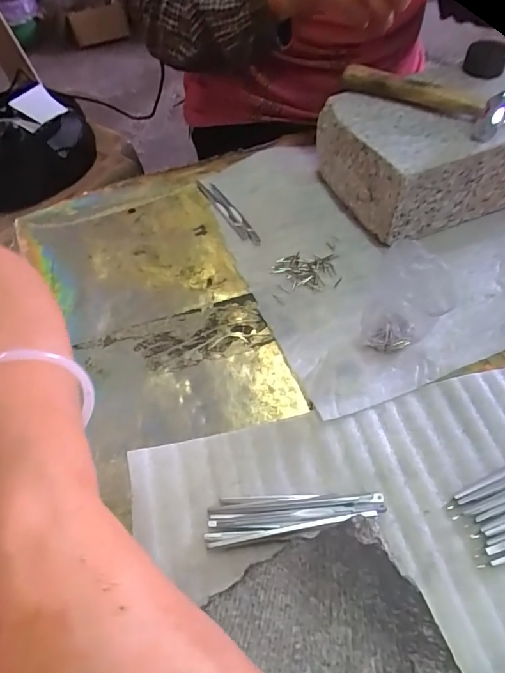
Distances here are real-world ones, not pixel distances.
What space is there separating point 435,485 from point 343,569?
106 mm

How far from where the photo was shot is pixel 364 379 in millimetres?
332

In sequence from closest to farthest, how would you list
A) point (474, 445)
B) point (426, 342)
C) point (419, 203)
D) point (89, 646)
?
point (89, 646), point (474, 445), point (426, 342), point (419, 203)

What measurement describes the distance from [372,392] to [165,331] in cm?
17.3

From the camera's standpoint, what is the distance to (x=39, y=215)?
468mm

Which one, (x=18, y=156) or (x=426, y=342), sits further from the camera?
(x=18, y=156)

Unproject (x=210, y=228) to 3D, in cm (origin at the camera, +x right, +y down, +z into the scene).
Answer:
(-4.2, -10.8, 44.8)

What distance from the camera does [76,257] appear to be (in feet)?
1.403

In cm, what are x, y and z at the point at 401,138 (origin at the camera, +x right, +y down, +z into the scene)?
(12.4, -16.6, 37.4)

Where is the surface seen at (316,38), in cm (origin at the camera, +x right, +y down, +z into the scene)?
(7.7, -35.7, 53.8)

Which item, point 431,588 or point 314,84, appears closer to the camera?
point 431,588

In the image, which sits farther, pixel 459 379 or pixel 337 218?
pixel 337 218

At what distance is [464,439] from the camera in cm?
30.1

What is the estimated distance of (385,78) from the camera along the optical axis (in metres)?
0.417

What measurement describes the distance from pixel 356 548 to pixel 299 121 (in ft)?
1.920

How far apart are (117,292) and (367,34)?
1.437ft

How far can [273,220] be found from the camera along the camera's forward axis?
1.456 feet

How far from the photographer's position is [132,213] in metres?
0.467

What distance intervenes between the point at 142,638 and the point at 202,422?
0.217 meters

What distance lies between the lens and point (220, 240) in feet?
1.430

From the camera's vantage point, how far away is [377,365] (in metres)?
0.338

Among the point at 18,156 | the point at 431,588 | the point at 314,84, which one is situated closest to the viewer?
the point at 431,588

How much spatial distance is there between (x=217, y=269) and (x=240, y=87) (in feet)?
1.200
